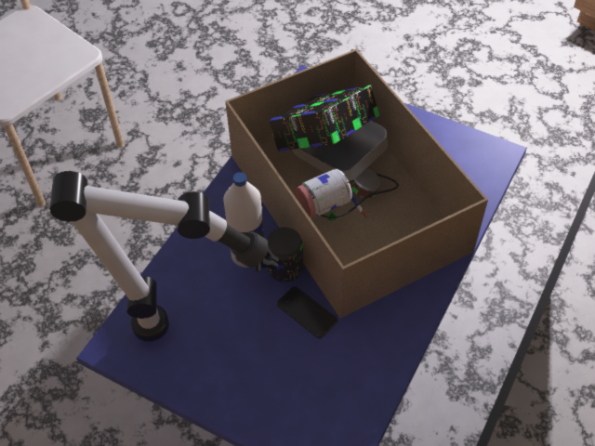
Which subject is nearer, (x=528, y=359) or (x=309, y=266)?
(x=309, y=266)

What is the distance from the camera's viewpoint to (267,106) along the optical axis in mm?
2290

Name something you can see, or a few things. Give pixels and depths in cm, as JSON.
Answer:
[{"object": "jar", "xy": [286, 253], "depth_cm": 202.9}]

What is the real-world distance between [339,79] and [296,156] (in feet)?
0.812

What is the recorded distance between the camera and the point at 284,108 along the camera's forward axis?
2331 mm

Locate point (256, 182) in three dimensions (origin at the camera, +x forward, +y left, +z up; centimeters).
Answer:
(225.7, 11.1, 10.8)

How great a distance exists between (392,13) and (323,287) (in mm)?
1945

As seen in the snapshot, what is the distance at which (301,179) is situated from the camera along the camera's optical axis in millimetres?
2321

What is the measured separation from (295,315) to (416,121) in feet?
1.911

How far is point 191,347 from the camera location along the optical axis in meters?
2.024

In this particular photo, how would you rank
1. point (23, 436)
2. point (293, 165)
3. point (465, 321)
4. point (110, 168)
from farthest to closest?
point (110, 168) > point (465, 321) > point (23, 436) > point (293, 165)

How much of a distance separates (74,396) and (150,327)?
766 mm

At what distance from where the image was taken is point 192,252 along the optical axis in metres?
2.187

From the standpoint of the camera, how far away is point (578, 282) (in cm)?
285.4

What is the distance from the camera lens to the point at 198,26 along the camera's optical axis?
3.644 m

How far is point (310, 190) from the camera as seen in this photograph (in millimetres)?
2040

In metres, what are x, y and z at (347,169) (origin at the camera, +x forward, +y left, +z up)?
(2.261, -0.133, 0.143)

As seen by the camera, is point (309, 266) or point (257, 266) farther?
point (309, 266)
